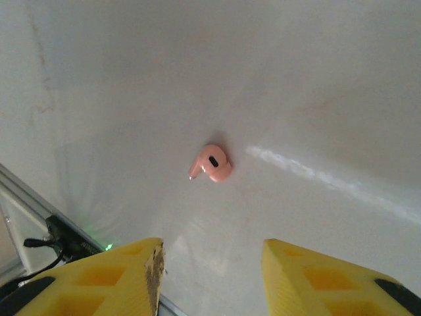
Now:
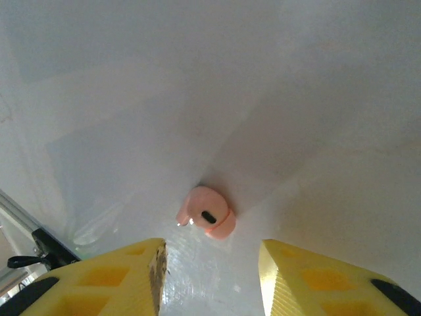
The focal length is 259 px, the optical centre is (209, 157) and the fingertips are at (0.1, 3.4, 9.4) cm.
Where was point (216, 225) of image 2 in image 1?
[218, 168]
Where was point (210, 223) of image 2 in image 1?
[214, 166]
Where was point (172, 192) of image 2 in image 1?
[184, 156]
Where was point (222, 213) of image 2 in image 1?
[222, 160]
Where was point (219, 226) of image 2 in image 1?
[220, 170]
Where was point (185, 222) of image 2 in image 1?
[195, 172]
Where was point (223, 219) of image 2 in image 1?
[223, 165]
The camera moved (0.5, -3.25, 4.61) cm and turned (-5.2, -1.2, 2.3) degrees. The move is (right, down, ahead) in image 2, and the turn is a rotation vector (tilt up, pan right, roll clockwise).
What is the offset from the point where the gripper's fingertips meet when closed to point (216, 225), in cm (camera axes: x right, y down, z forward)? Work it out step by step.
In image 1: (218, 168)
Lens distortion: small
Without the rotation = (218, 168) rotated by (5.2, 1.2, -2.3) degrees = (223, 144)
Disparity in y = 144 − 225 = -81 px
Pixels from centre = 144 − 157 = -13 px
Depth = (focal length × move down − pixels from centre × move ahead) / disparity = (259 × (-3.25) − (-13) × 4.61) / (-81) = (-841.75 − (-59.93)) / (-81) = -781.82 / (-81) = 9.7 cm
Right of the camera = (x − centre x) × depth / focal length = (216 − 209) × 9.7 / 259 = 0.3 cm
Down from the camera = (y − centre y) × depth / focal length = (225 − 157) × 9.7 / 259 = 2.5 cm
From the fingertips = (right, down, depth) − fingertips = (0.3, 2.5, 9.7) − (0.1, 3.4, 9.4) = (0.2, -0.9, 0.3) cm
Between the fingers? maybe
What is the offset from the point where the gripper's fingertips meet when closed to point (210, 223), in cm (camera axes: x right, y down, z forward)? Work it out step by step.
In image 1: (214, 166)
Lens distortion: small
Without the rotation = (214, 166) rotated by (5.2, 1.2, -2.3) degrees = (219, 142)
Disparity in y = 142 − 223 = -81 px
Pixels from centre = 142 − 157 = -15 px
Depth = (focal length × move down − pixels from centre × move ahead) / disparity = (259 × (-3.25) − (-15) × 4.61) / (-81) = (-841.75 − (-69.15)) / (-81) = -772.6 / (-81) = 9.5 cm
Right of the camera = (x − centre x) × depth / focal length = (210 − 209) × 9.5 / 259 = 0.0 cm
Down from the camera = (y − centre y) × depth / focal length = (223 − 157) × 9.5 / 259 = 2.4 cm
From the fingertips = (right, down, depth) − fingertips = (0.0, 2.4, 9.5) − (0.1, 3.4, 9.4) = (-0.1, -1.0, 0.1) cm
Between the fingers? maybe
